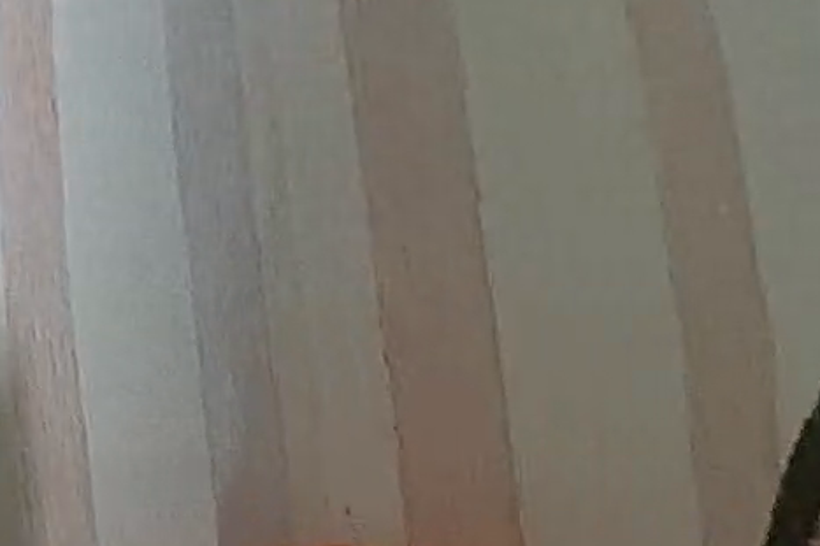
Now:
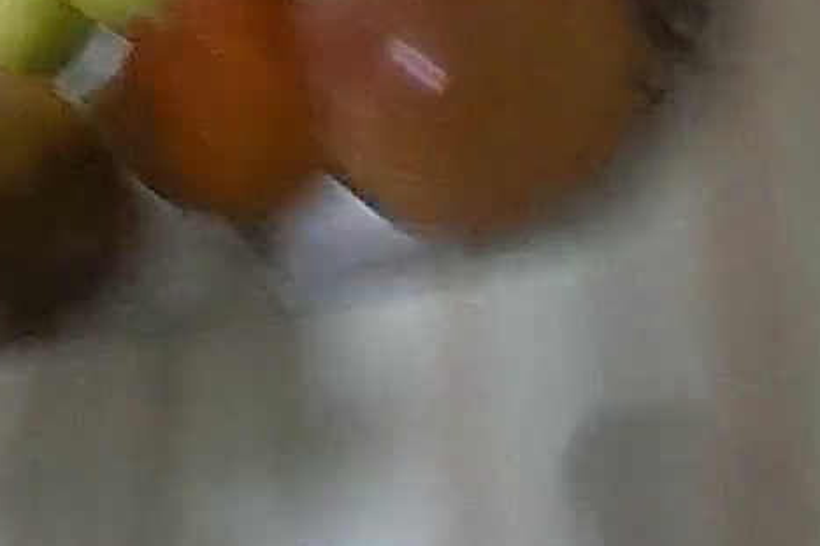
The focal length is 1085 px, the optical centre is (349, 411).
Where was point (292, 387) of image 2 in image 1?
out of view
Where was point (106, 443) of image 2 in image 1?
out of view
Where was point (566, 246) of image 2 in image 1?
out of view
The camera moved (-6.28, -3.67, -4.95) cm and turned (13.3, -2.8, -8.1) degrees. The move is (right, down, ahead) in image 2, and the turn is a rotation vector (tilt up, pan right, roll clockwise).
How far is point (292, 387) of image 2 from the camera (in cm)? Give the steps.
In image 1: out of view, so can't triangulate
Depth: about 25.3 cm
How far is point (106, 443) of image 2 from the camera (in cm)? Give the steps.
In image 1: out of view, so can't triangulate
Depth: about 27.3 cm
